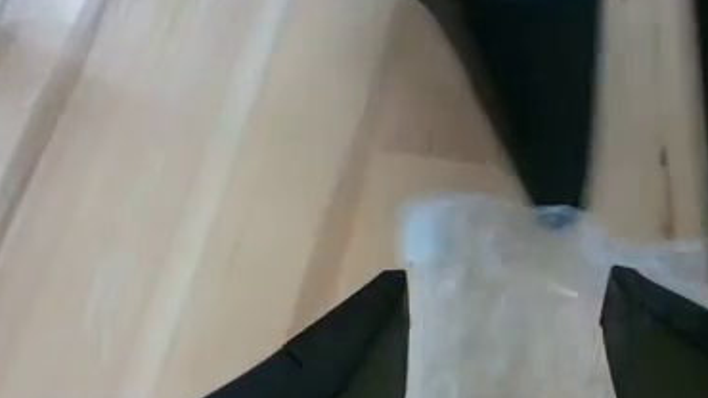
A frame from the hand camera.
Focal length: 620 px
depth of point (2, 196) - 22.7 centimeters.
front-most of point (96, 12), point (347, 236) - Point (347, 236).
farther of point (169, 305) and point (452, 316) - Point (169, 305).
measured distance point (238, 182) to point (169, 305) - 4.1 centimeters.
farther one between point (490, 303) and point (238, 182) - Point (238, 182).
distance point (452, 316) to point (490, 303) - 1.0 centimeters.
